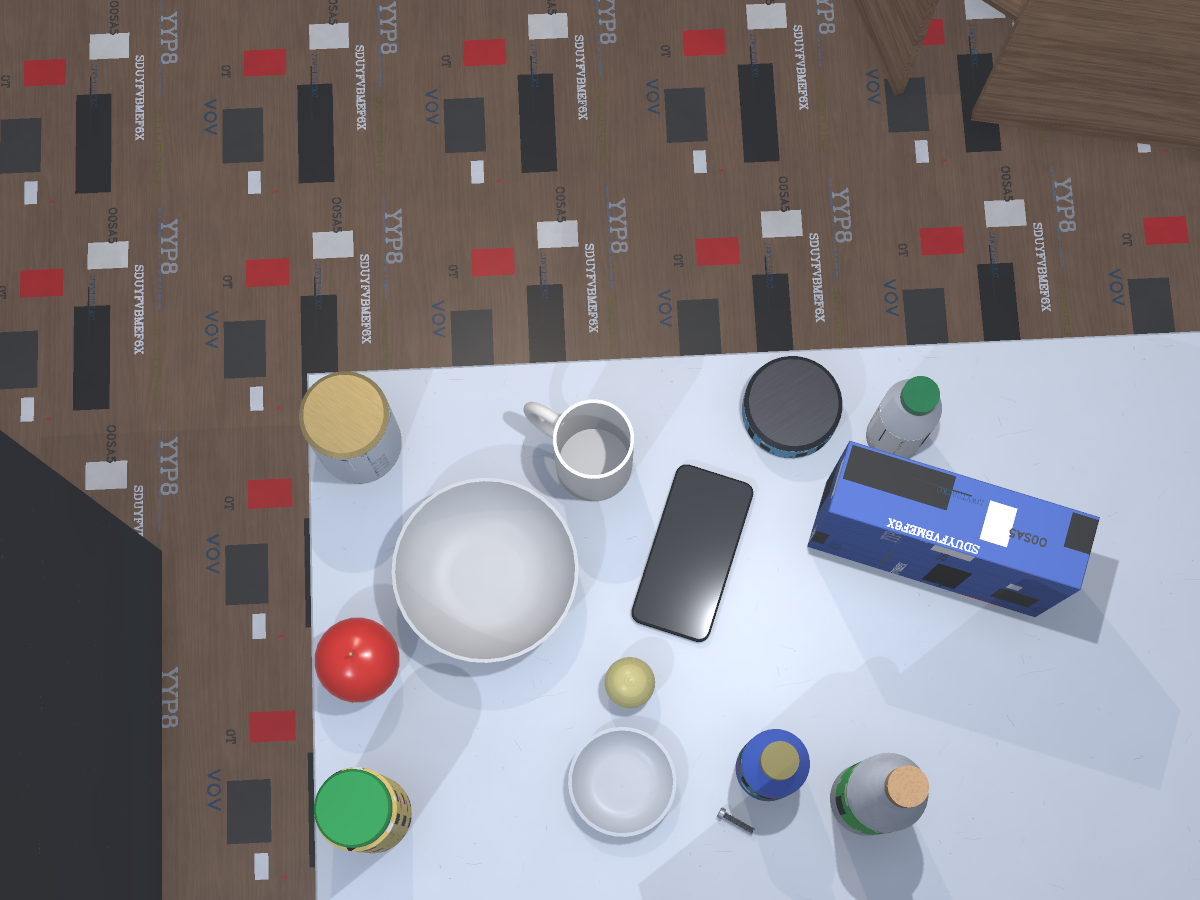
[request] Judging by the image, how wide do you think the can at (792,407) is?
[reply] Best guess: 0.08 m.
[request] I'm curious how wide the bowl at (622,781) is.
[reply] Something like 0.09 m.
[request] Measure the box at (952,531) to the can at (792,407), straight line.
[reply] Roughly 0.21 m in a straight line.
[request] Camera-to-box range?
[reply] Looks like 1.50 m.
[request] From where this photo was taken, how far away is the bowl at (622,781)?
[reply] Approximately 1.62 m.
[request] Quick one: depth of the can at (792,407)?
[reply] 1.65 m or so.
